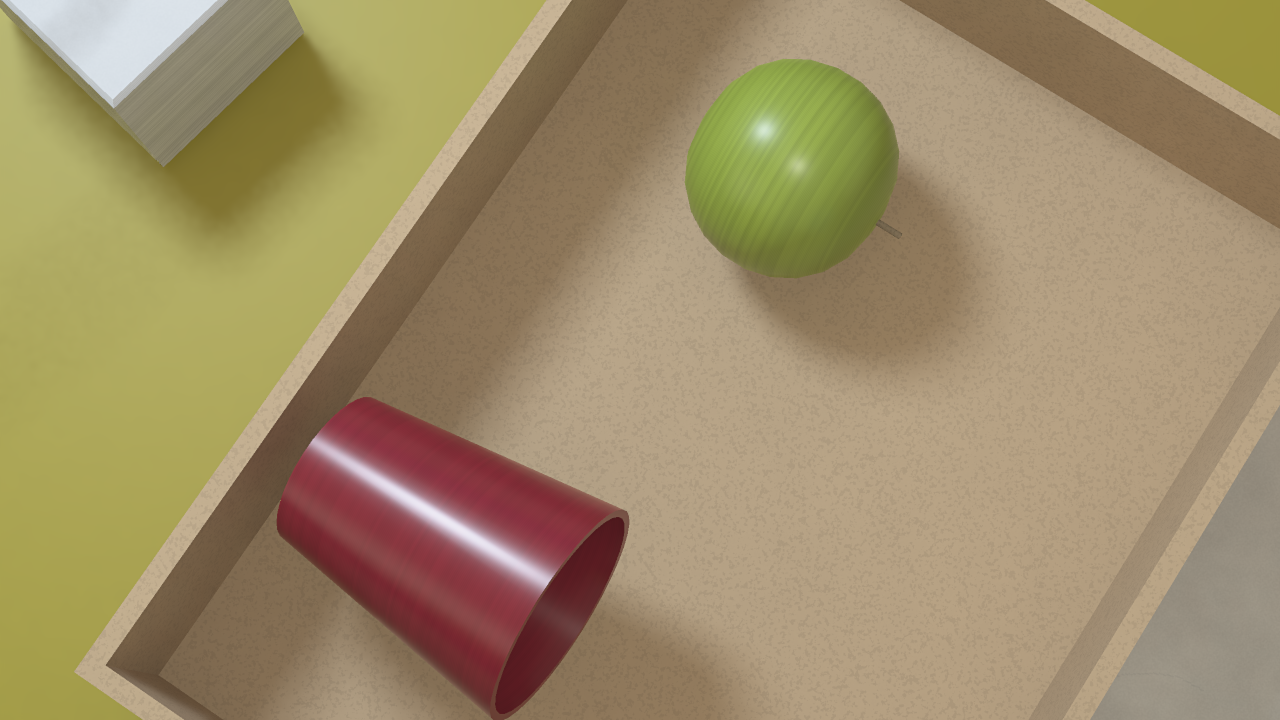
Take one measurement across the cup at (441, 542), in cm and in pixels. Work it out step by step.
Physical span: about 12.3 cm
Endpoints: (301, 456), (582, 629)
Span in the image = sqrt((582 - 301)^2 + (629 - 456)^2) = 330 px
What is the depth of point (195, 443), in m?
0.775
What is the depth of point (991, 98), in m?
0.794
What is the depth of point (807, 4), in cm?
80.3
